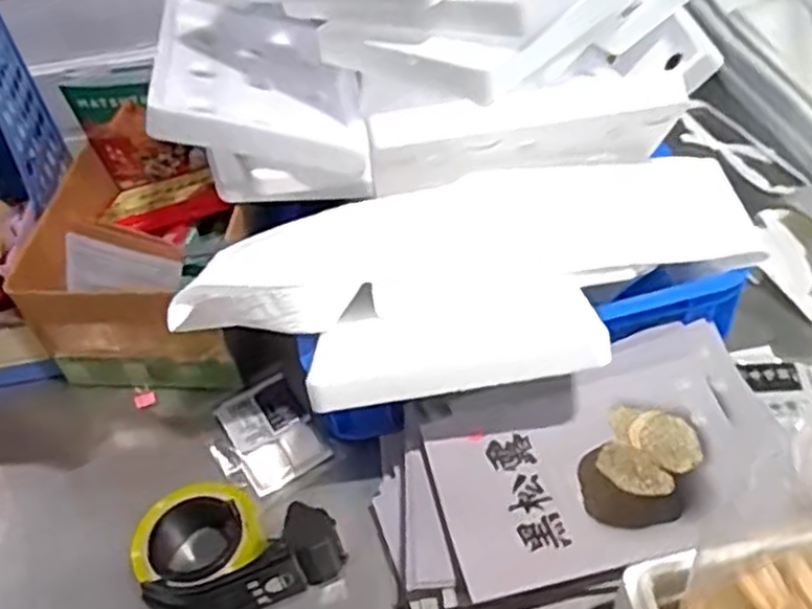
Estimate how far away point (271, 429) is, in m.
0.735
